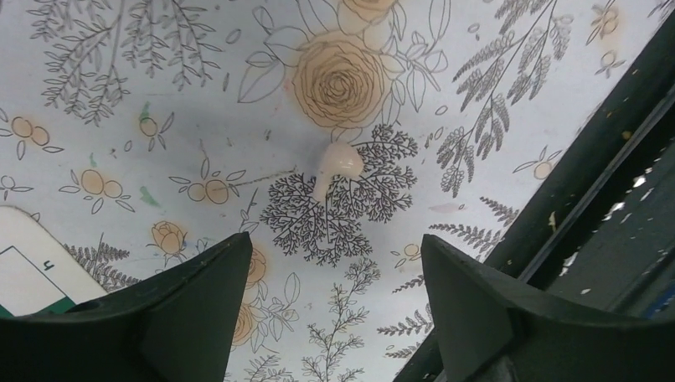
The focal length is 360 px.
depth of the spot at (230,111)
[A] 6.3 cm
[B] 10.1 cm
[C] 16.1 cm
C
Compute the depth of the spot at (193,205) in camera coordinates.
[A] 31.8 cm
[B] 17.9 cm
B
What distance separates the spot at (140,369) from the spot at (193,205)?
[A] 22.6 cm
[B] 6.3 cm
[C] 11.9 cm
C
